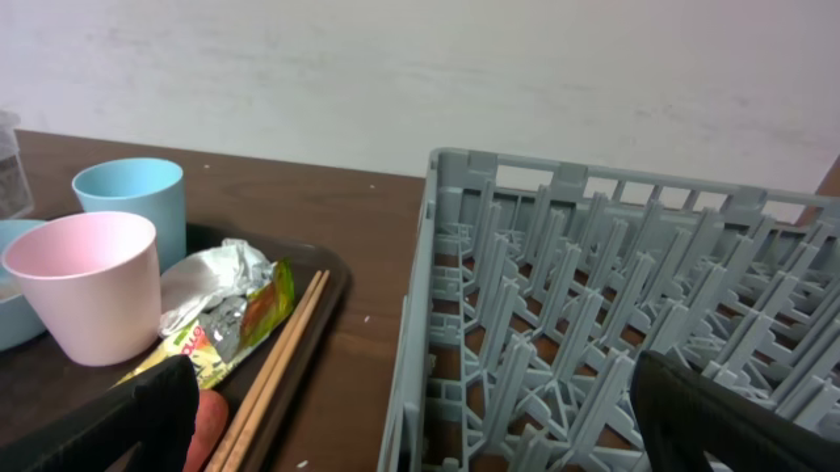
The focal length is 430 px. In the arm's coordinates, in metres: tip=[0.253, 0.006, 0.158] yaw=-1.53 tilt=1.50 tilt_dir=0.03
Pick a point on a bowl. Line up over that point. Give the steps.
Bowl: at (21, 327)
Where the gripper would land: below the picture
Gap right in the picture: about -0.249 m
Gap up in the picture: about 0.143 m
Picture right, in the arm's axes = (cos(yaw), sin(yaw)) = (cos(-1.53), sin(-1.53)) = (0.041, -0.999)
Picture up, in the arm's axes = (-sin(yaw), cos(yaw)) = (0.999, 0.041)
Move = gap right * picture right + gap up * picture up = -0.249 * (0.041, -0.999) + 0.143 * (0.999, 0.041) = (0.133, 0.255) m
New position = tip + move = (0.253, 0.006) + (0.133, 0.255) = (0.386, 0.261) m
Length of the move = sqrt(0.133^2 + 0.255^2) = 0.288 m
Already lined up (within 0.02 m)? 0.288 >= 0.02, so no
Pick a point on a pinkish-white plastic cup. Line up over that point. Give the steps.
Pinkish-white plastic cup: at (66, 279)
Where the gripper would land: below the picture
Gap right in the picture: about -0.191 m
Gap up in the picture: about 0.126 m
Picture right, in the arm's axes = (cos(yaw), sin(yaw)) = (cos(-1.53), sin(-1.53)) = (0.041, -0.999)
Picture up, in the arm's axes = (-sin(yaw), cos(yaw)) = (0.999, 0.041)
Move = gap right * picture right + gap up * picture up = -0.191 * (0.041, -0.999) + 0.126 * (0.999, 0.041) = (0.118, 0.196) m
New position = tip + move = (0.253, 0.006) + (0.118, 0.196) = (0.371, 0.202) m
Length of the move = sqrt(0.118^2 + 0.196^2) = 0.229 m
Already lined up (within 0.02 m)? 0.229 >= 0.02, so no
